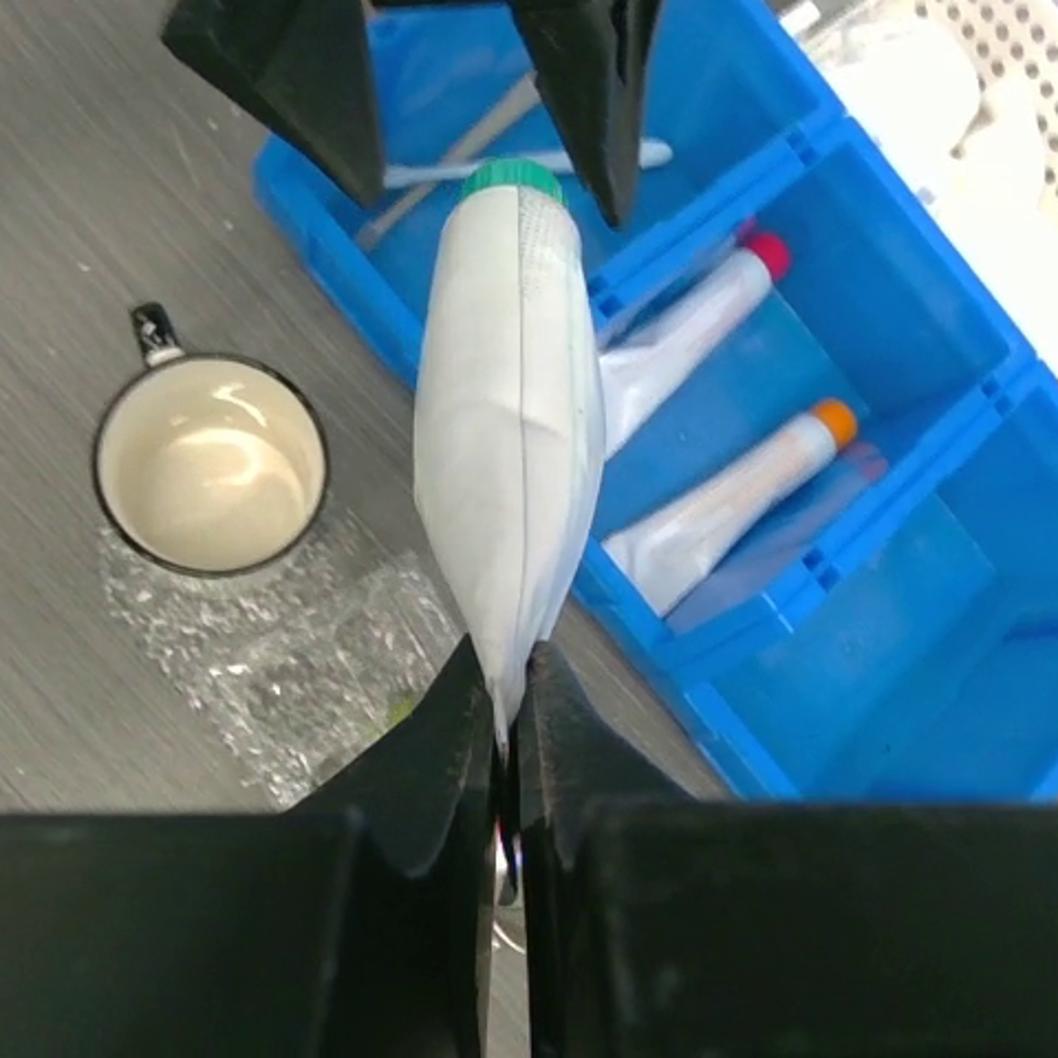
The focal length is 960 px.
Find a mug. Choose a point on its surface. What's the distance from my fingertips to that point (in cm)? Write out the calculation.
Where the fingertips would meet: pixel (504, 657), depth ≈ 14.9 cm
Mug: pixel (208, 441), depth ≈ 40.4 cm
Forward = object depth − fingertip depth = 40.4 − 14.9 = 25.5 cm
Right of the fingertips ≈ -13.1 cm
Down from the fingertips ≈ -6.0 cm
Total distance = √(forward² + right² + down²) = √(25.5² + (-13.1)² + (-6.0)²) = 29.3 cm
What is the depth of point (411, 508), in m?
0.487
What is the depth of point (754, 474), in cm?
50.9
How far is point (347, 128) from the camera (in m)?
0.300
